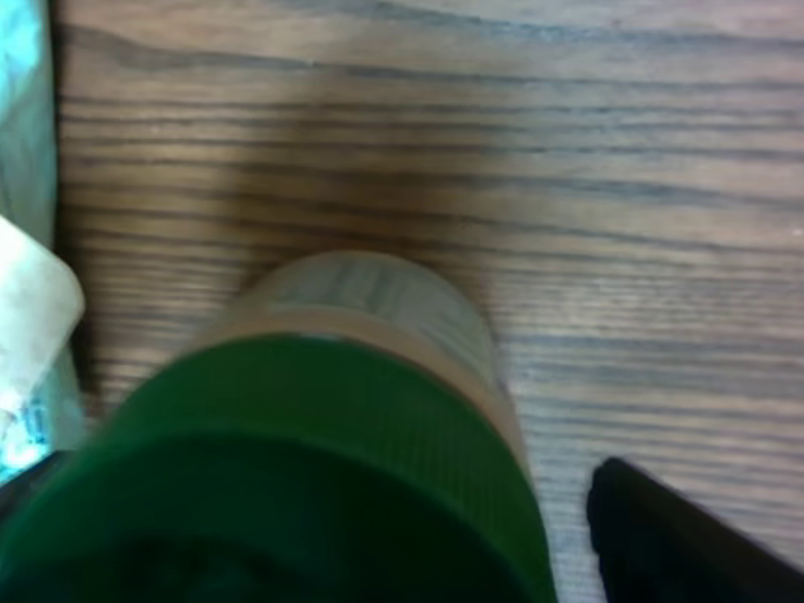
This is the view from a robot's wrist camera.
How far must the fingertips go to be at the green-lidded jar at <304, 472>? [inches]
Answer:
1.5
